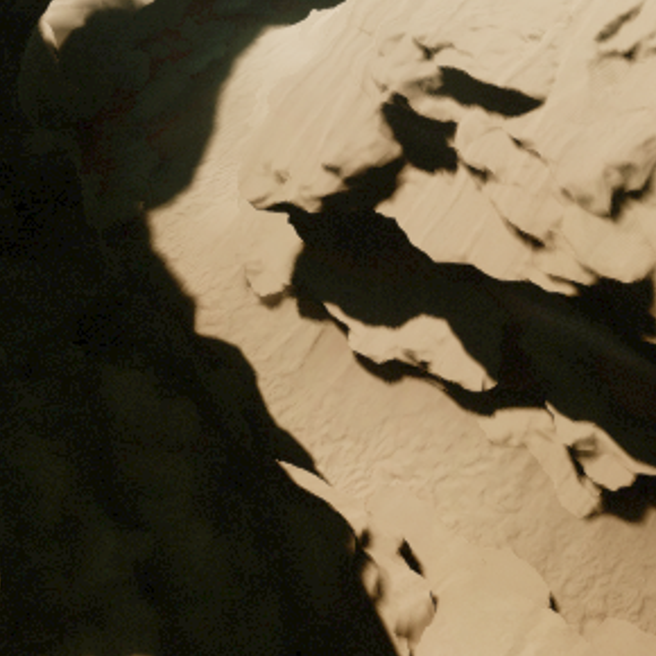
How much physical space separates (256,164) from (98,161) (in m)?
8.58

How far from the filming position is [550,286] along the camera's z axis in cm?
1582

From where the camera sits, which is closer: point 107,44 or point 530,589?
point 530,589

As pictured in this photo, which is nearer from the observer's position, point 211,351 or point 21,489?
point 21,489

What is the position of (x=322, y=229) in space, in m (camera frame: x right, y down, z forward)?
(-0.17, -2.79, 19.64)

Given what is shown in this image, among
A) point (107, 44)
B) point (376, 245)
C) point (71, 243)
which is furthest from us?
point (107, 44)

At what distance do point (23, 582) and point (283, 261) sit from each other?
1303 cm

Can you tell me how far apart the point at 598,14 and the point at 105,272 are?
13189 mm

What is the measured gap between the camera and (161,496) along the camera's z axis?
11.5 metres

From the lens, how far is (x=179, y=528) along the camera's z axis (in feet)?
36.3

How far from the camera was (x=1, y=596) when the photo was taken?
27.4 ft

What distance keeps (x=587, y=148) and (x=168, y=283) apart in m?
12.6

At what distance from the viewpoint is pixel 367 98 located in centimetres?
1854

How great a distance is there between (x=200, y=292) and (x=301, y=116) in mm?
6034

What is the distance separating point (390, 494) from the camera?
16415 millimetres

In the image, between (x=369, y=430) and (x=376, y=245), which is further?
(x=376, y=245)

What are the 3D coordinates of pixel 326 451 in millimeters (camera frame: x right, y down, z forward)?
(-45, 2900, 18106)

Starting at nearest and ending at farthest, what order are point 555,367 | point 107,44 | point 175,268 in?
1. point 555,367
2. point 175,268
3. point 107,44

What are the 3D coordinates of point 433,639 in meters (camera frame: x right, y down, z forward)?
(1.75, 5.13, 12.82)

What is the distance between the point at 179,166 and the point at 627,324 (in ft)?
55.7

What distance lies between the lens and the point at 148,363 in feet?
45.4

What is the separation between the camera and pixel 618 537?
632 inches

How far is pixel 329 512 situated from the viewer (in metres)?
13.4
